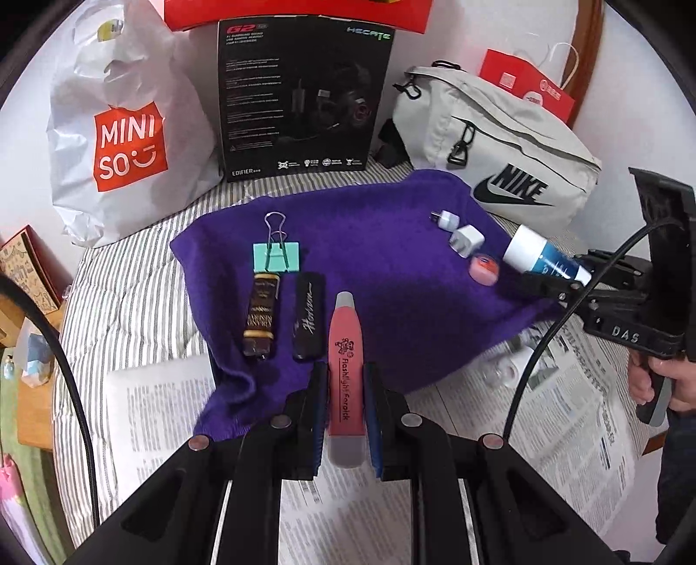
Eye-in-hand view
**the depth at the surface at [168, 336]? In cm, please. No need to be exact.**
19 cm

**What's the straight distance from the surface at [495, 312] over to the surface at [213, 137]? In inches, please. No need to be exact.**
15 in

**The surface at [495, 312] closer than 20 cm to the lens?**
No

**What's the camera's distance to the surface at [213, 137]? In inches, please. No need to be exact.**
10 in

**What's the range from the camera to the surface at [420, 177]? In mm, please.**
323 mm

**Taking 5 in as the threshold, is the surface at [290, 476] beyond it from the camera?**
No

